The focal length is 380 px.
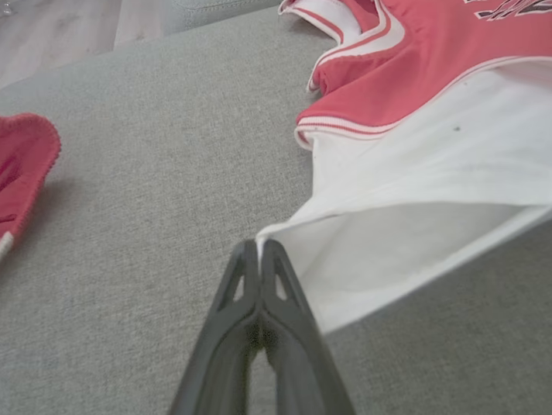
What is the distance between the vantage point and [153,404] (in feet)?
0.426

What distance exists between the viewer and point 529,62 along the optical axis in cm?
15.3

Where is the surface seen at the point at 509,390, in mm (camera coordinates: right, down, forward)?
(76, 60, 123)

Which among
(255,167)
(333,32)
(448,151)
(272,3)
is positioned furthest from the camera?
(272,3)

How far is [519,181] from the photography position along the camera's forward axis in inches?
4.73

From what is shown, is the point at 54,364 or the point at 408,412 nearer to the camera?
the point at 408,412

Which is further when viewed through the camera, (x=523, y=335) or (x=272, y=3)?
(x=272, y=3)

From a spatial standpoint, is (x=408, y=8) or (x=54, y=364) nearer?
(x=54, y=364)

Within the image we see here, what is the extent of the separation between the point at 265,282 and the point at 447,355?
84 mm

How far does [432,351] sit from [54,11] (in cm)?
232.7

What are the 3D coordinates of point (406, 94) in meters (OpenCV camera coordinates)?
(0.068, -0.059, 0.201)

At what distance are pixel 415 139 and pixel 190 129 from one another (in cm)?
13.9

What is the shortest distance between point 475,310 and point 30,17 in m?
2.367

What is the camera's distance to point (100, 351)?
144 mm

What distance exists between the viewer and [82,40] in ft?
4.857

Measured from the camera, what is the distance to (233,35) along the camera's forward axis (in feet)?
1.058

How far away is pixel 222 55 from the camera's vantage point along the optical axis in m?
0.295

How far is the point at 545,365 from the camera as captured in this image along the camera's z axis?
12.6 cm

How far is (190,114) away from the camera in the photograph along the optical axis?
0.241 metres

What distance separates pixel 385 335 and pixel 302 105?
142 millimetres

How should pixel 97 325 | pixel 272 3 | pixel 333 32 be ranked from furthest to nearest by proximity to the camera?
1. pixel 272 3
2. pixel 333 32
3. pixel 97 325

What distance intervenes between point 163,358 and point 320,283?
0.239 feet

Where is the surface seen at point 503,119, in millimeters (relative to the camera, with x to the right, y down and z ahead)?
(82, -31, 140)
